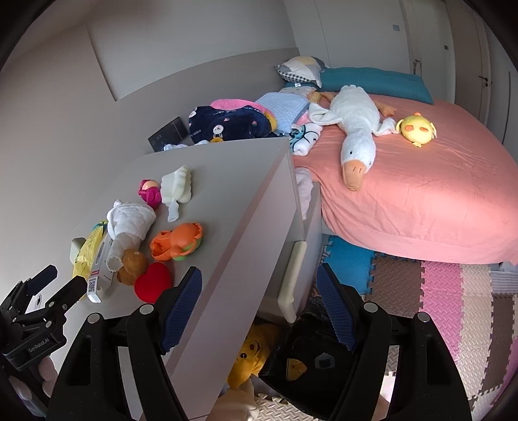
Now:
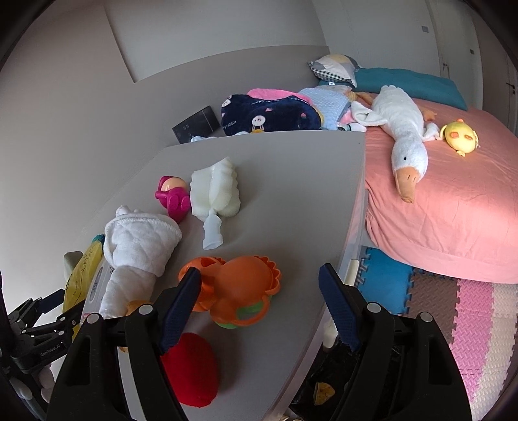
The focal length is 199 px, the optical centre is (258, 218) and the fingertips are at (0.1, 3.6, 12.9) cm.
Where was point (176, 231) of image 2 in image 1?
[152, 213]
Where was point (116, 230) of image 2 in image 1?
[116, 213]
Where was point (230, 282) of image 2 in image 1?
[176, 237]
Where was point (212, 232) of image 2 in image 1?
[173, 211]
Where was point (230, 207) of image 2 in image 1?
[184, 197]
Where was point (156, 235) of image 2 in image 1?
[140, 214]
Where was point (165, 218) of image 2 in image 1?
[145, 205]
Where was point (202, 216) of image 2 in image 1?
[168, 203]
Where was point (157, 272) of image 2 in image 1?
[141, 237]
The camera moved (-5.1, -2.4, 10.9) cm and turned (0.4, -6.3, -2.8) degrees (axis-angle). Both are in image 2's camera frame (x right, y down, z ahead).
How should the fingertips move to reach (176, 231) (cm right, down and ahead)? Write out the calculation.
In image 1: (152, 213)
Lens distortion: too large to triangulate
Depth ≈ 16.4 cm
Right of the camera ≈ -7.3 cm
Down from the camera ≈ 1.2 cm
Offset = (right, down, depth) - fingertips = (-7.3, 1.2, 16.4) - (0.1, 3.6, 12.9) = (-7.4, -2.4, 3.5) cm
Between the fingers? no
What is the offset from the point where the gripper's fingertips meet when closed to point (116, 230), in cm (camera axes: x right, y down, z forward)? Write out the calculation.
In image 1: (116, 213)
Lens distortion: too large to triangulate
Depth ≈ 13.7 cm
Right of the camera ≈ -12.1 cm
Down from the camera ≈ 1.0 cm
Offset = (right, down, depth) - fingertips = (-12.1, 1.0, 13.7) - (0.1, 3.6, 12.9) = (-12.2, -2.6, 0.8) cm
Between the fingers? no
